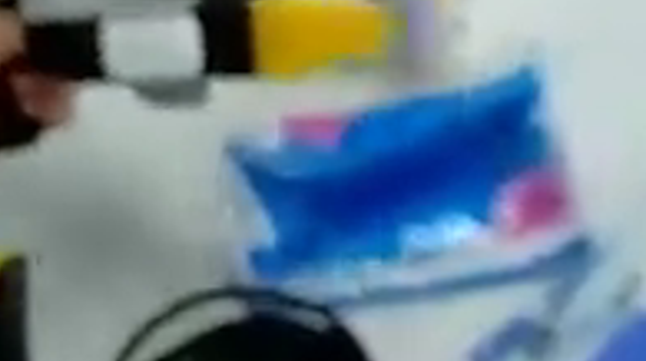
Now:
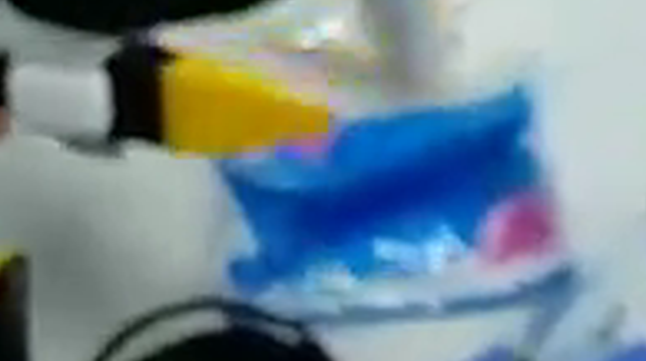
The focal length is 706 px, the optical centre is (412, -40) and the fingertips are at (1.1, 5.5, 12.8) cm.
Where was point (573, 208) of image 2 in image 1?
[585, 180]
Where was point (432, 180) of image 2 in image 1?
[444, 161]
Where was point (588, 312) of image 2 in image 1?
[605, 281]
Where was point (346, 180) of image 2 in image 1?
[359, 165]
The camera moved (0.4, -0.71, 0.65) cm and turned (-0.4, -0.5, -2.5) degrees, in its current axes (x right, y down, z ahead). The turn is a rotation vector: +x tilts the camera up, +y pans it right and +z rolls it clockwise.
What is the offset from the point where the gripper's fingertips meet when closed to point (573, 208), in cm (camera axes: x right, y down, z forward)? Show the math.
Same point in image 1: (585, 180)
Lens distortion: too large to triangulate
Estimated depth ≈ 24.6 cm
Right of the camera ≈ 6.0 cm
Down from the camera ≈ 9.2 cm
Offset = (right, down, depth) - fingertips = (6.0, 9.2, 24.6) - (1.1, 5.5, 12.8) = (4.9, 3.7, 11.8) cm
Between the fingers? no
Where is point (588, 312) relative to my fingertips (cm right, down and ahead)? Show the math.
Same point in image 1: (605, 281)
Lens distortion: too large to triangulate
Estimated depth ≈ 19.7 cm
Right of the camera ≈ 5.5 cm
Down from the camera ≈ 11.1 cm
Offset = (right, down, depth) - fingertips = (5.5, 11.1, 19.7) - (1.1, 5.5, 12.8) = (4.4, 5.6, 6.9) cm
Between the fingers? no
